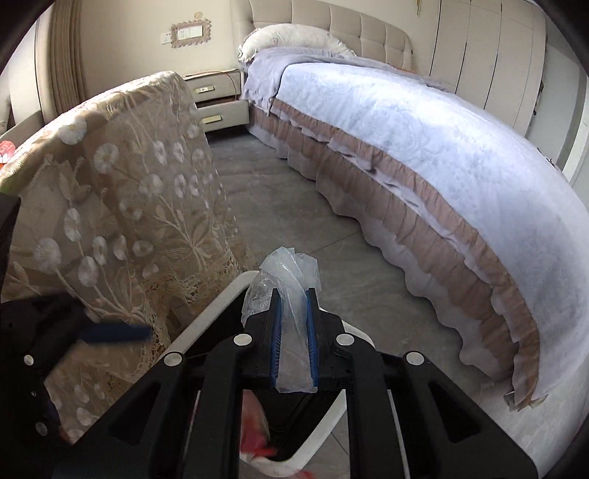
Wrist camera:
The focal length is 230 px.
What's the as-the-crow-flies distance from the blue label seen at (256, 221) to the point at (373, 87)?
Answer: I can't find the blue label in this picture.
Is there a nightstand in this image?
Answer: Yes
